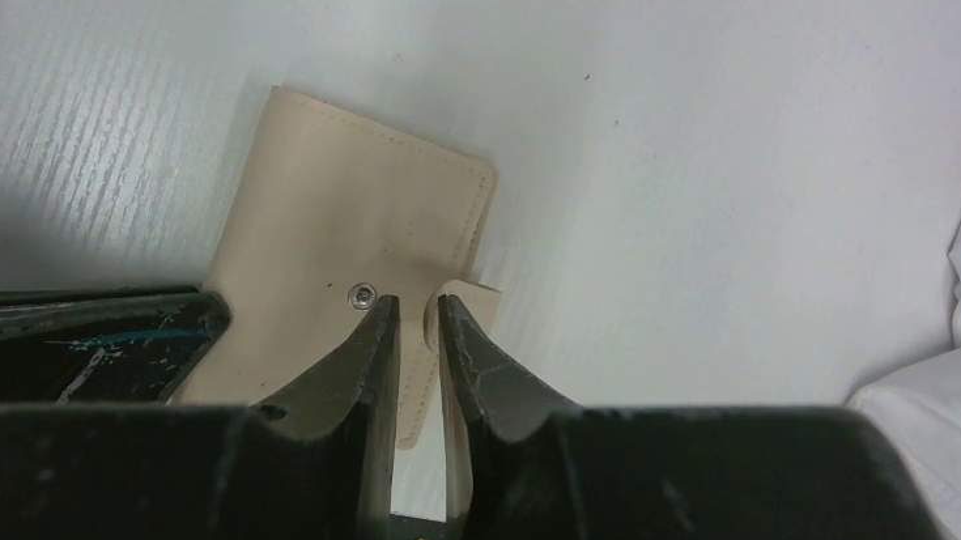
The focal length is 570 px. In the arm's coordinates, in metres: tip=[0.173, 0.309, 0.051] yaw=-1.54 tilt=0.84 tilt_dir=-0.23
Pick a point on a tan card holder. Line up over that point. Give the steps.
Tan card holder: pixel (362, 200)
Going straight down, the gripper lands at: (393, 287)
Gap right in the picture ≈ -0.009 m
Gap up in the picture ≈ 0.027 m
Picture right, in the arm's axes = (cos(yaw), sin(yaw)) = (cos(-1.54), sin(-1.54)) = (0.031, -1.000)
Picture up, in the arm's axes = (-sin(yaw), cos(yaw)) = (1.000, 0.031)
Move = gap right × picture right + gap up × picture up = -0.009 × (0.031, -1.000) + 0.027 × (1.000, 0.031) = (0.027, 0.010) m
New position = tip + move = (0.173, 0.309) + (0.027, 0.010) = (0.200, 0.319) m
Distance to move = √(0.027² + 0.010²) = 0.029 m
Lined up already (within 0.02 m)? 0.029 ≥ 0.02, so no
